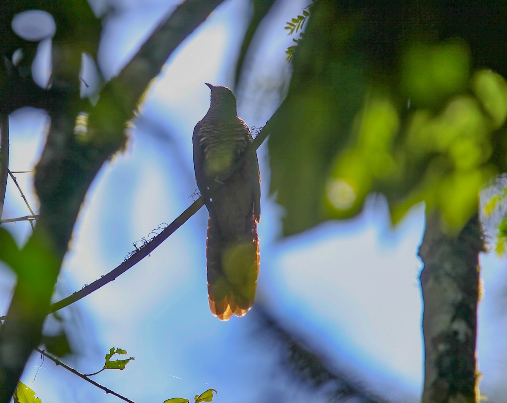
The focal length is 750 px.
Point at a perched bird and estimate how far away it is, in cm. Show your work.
Pixel: (228, 204)
Edges: (220, 86), (235, 314)
Size in the image = √((235 − 220)² + (314 − 86)²) = 228 px
Actual size ≈ 39.4 cm
Depth = focal length × actual size ÷ size in the image = 750 × 39.4 ÷ 228 = 129.6 cm
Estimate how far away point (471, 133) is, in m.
0.640
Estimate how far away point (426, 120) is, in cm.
64.7
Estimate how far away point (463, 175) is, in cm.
64.0
